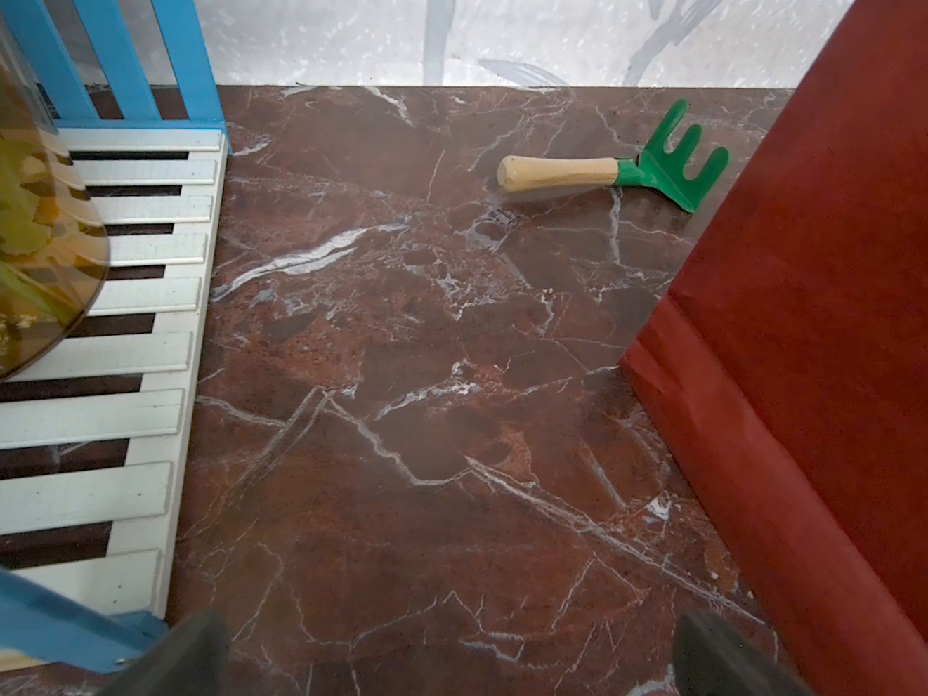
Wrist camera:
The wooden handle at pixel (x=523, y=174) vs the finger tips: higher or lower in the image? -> Higher.
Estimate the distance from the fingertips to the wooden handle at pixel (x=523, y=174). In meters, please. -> 0.280 m.
